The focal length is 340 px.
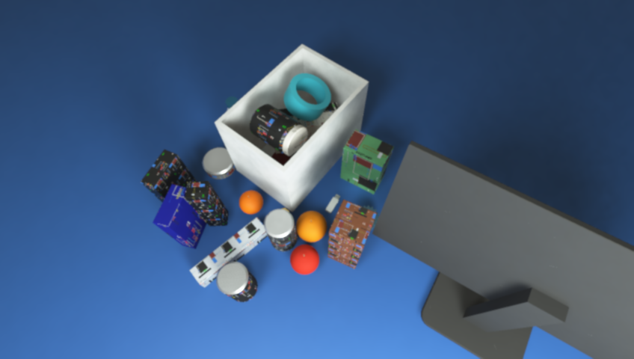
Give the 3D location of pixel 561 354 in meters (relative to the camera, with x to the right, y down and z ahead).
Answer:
(0.521, 0.373, 0.737)

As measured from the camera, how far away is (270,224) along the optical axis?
2.456 ft

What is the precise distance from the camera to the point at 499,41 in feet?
3.784

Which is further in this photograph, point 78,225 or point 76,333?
point 78,225

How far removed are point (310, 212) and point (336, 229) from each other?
0.177 meters

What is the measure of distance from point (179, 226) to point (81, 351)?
35.0 cm

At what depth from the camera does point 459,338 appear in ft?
2.441

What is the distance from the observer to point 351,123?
0.872m

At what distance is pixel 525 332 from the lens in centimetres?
74.7

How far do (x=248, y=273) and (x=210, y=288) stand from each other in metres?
0.158

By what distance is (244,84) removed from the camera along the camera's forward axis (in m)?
1.085

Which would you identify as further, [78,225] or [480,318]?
[78,225]

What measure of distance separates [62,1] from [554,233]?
1667mm

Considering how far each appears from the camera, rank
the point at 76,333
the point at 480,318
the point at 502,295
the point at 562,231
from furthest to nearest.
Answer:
1. the point at 76,333
2. the point at 480,318
3. the point at 502,295
4. the point at 562,231

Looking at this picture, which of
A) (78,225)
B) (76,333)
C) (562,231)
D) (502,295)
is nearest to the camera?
(562,231)

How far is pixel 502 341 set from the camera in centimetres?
74.0

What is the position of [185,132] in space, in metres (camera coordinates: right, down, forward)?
(-0.383, -0.136, 1.006)

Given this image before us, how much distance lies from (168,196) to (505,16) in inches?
48.80

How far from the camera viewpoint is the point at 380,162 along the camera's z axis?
0.777 meters

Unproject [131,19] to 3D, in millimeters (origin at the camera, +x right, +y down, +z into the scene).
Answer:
(-659, -571, 1229)

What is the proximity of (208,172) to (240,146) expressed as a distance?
0.198 meters

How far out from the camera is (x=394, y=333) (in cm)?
76.0

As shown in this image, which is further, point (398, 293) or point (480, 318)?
point (398, 293)
